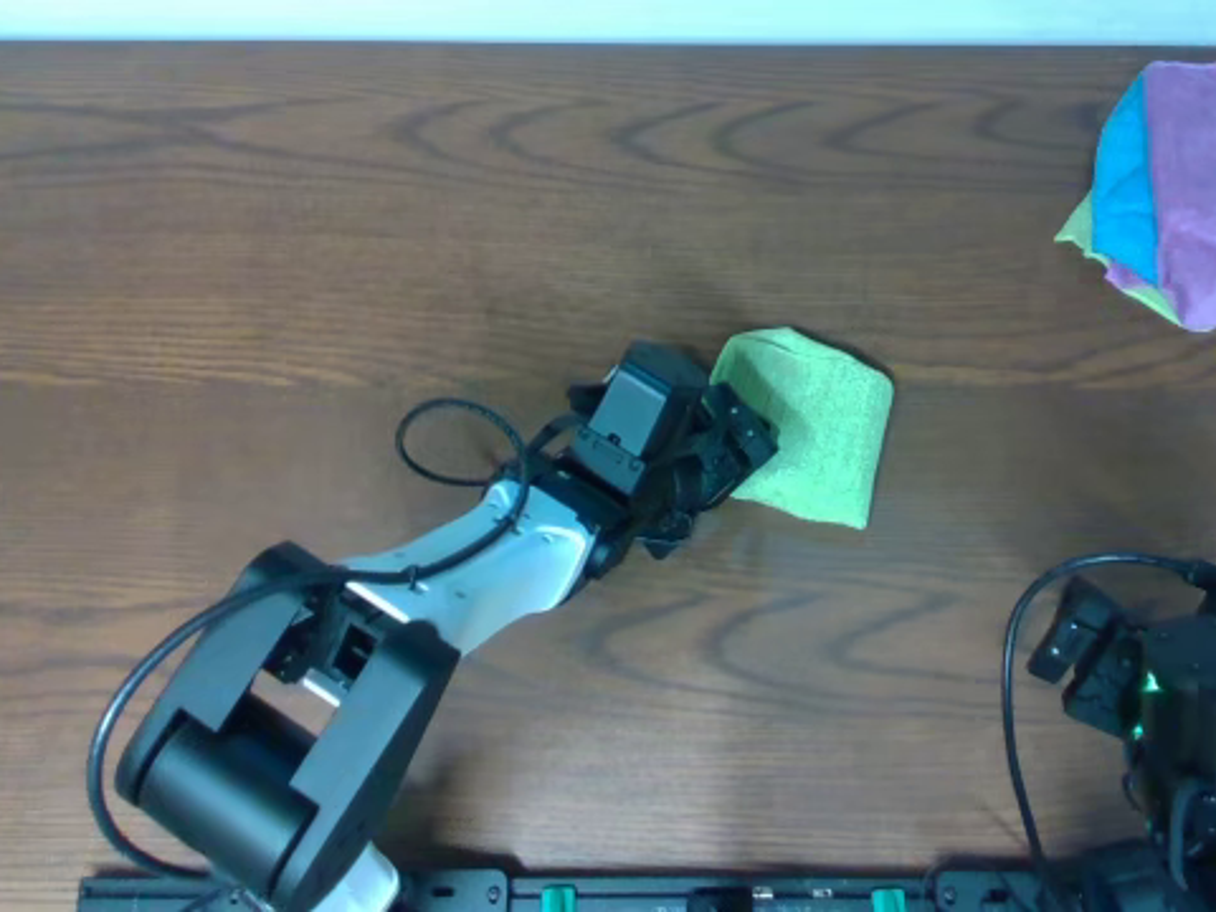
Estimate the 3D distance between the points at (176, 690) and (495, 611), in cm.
15.1
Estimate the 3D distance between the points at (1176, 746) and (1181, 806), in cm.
3.4
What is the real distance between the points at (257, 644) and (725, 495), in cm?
40.8
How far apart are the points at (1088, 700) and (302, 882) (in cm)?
43.9
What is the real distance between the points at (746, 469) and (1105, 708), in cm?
27.8
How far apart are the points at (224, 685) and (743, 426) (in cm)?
43.6
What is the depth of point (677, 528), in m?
0.830
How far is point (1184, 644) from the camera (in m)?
0.553
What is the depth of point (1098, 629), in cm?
66.9
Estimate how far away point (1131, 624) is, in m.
0.653
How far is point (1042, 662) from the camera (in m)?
0.693
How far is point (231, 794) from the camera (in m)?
0.453
